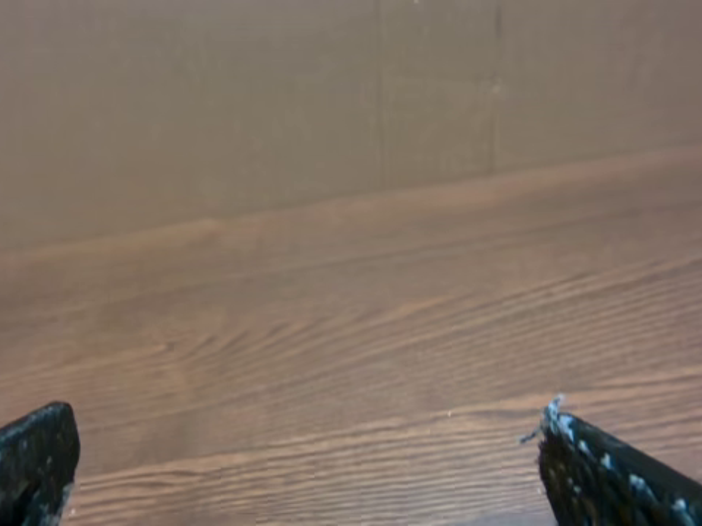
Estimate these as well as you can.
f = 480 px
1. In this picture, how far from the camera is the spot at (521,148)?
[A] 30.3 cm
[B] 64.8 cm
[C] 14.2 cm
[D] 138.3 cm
[B] 64.8 cm
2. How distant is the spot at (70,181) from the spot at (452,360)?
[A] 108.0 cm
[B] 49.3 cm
[B] 49.3 cm
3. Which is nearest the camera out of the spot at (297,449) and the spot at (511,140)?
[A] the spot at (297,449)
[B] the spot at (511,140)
[A] the spot at (297,449)
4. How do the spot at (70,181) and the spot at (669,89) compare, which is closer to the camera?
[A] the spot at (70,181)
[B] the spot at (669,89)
[A] the spot at (70,181)
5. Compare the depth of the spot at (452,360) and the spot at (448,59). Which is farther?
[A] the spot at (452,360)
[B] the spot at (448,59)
[B] the spot at (448,59)
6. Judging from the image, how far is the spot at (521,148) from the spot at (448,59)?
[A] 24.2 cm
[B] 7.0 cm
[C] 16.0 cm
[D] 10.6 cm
[C] 16.0 cm
